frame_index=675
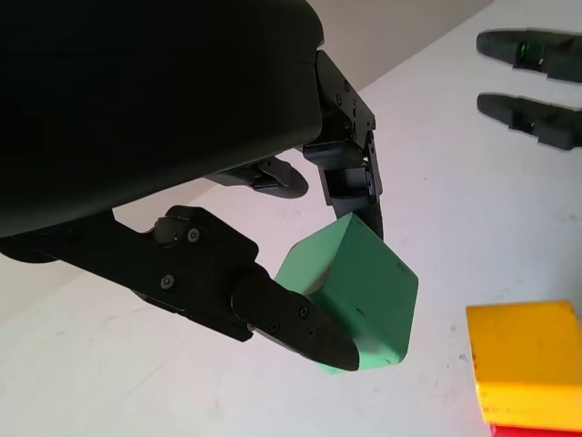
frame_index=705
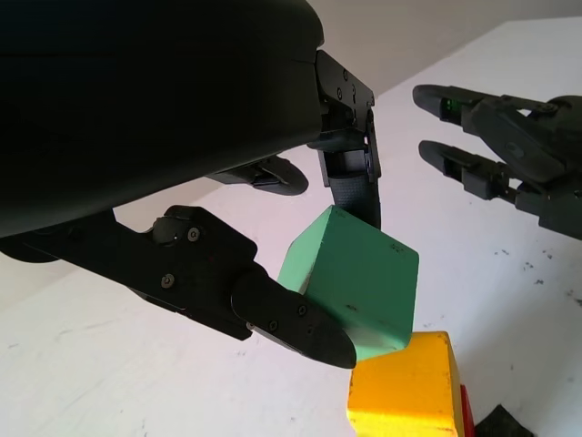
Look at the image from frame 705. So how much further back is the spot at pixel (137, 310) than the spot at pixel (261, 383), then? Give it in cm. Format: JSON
{"answer_cm": 13.2}
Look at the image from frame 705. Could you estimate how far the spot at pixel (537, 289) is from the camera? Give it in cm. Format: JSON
{"answer_cm": 28.5}
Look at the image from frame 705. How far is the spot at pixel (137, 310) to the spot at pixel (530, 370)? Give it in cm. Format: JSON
{"answer_cm": 39.2}
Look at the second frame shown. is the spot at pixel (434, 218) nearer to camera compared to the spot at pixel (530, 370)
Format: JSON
{"answer": false}
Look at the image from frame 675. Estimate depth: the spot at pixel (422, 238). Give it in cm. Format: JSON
{"answer_cm": 34.0}
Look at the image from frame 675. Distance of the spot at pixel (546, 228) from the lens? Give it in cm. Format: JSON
{"answer_cm": 31.2}
